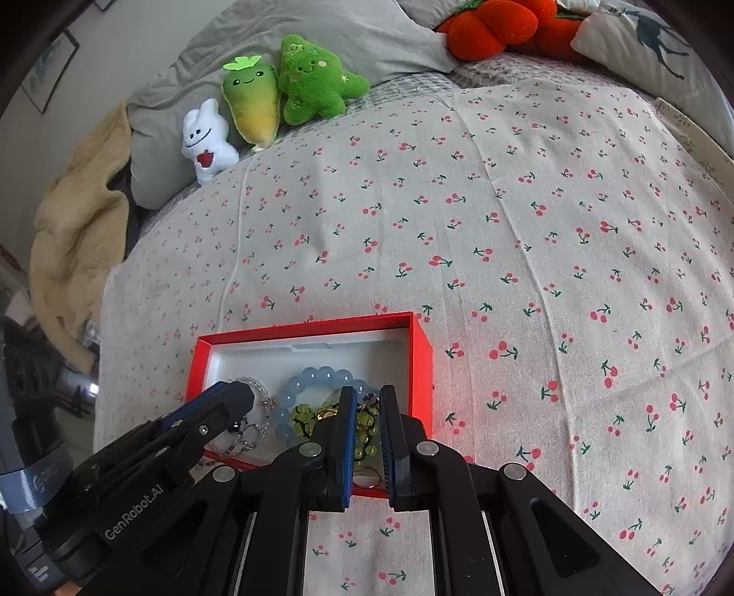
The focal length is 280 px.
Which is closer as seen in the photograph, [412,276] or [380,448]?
[380,448]

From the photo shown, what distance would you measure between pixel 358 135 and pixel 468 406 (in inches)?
12.26

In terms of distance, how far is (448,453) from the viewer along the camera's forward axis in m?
0.077

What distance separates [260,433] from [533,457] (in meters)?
0.171

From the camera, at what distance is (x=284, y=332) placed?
17.7 centimetres

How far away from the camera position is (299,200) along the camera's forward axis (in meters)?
0.290

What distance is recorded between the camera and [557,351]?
0.497 ft

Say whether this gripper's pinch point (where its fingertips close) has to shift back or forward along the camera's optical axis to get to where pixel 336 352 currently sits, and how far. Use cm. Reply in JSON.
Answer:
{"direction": "forward", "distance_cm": 4.0}

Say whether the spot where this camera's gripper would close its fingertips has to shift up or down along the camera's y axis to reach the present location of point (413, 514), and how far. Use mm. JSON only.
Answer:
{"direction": "down", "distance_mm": 81}

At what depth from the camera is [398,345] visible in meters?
0.153

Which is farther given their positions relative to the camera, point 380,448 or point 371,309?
point 371,309

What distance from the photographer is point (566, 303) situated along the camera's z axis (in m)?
0.160

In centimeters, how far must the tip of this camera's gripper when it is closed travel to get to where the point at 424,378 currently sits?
3.8

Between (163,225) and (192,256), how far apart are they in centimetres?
14.6

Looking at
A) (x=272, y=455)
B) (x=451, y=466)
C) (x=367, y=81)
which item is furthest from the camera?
(x=367, y=81)

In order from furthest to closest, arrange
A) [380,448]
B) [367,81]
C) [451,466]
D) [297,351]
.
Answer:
[367,81], [297,351], [380,448], [451,466]

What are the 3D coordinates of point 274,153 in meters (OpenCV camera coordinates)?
(-0.133, -0.240, 0.334)

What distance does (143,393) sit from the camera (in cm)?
29.0

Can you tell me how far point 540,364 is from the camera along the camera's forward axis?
154 millimetres

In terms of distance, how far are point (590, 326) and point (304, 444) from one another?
7.25 inches

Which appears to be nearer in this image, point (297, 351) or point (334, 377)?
point (334, 377)

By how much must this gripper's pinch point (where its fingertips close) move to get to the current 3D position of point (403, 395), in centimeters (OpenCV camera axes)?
(1.7, 0.1, 1.3)

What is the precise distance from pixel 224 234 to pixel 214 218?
0.151 ft

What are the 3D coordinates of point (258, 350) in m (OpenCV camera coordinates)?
(-0.080, 0.020, 0.193)

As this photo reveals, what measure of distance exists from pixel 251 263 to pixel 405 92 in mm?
396

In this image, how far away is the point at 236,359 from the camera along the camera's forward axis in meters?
0.201

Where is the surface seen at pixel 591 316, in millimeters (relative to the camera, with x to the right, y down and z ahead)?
(152, -4, 149)
